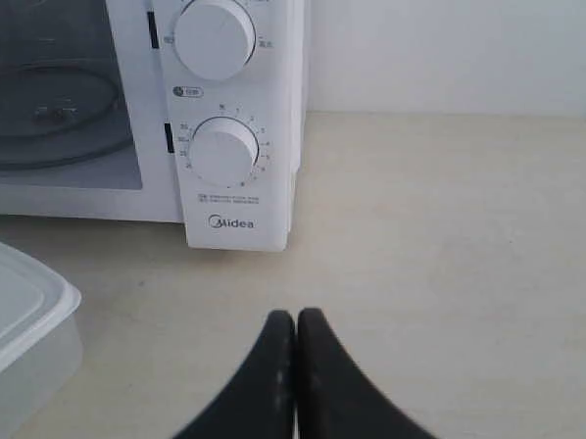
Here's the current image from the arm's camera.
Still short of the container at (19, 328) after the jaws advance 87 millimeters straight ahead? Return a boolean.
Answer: true
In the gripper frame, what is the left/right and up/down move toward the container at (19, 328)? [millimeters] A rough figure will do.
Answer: left by 153 millimeters and down by 83 millimeters
